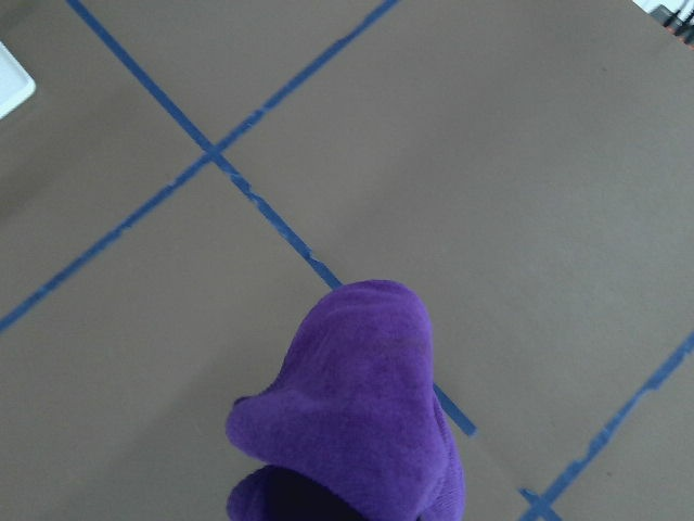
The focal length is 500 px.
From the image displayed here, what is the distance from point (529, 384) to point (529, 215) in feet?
0.463

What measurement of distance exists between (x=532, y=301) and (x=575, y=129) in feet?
0.525

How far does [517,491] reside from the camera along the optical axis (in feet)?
1.280

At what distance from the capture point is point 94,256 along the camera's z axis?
1.358 feet

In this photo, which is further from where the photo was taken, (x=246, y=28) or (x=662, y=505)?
(x=246, y=28)

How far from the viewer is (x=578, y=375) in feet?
1.332

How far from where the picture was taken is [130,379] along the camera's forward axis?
397 mm

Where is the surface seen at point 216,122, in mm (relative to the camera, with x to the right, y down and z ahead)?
(-115, -119, 438)

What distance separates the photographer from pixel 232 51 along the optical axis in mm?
449

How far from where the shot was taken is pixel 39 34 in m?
0.448

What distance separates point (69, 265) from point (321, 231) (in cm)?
20.9

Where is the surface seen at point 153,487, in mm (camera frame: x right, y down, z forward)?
(-151, 179, 389)

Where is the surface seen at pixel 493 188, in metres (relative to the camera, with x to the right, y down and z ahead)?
(0.127, -0.061, 0.432)

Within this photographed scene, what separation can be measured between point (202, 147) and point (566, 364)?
1.171ft

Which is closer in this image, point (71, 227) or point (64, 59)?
point (71, 227)

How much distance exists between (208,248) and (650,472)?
15.60 inches

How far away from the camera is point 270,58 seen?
45.0 centimetres

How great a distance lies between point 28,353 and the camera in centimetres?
39.8

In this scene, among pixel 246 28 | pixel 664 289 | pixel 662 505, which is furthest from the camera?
pixel 246 28

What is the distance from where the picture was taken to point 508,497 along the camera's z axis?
1.271 ft

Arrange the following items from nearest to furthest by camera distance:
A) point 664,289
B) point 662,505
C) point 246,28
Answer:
point 662,505 → point 664,289 → point 246,28

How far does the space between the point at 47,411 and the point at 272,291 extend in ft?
0.654

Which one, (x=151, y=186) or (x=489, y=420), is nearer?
(x=489, y=420)
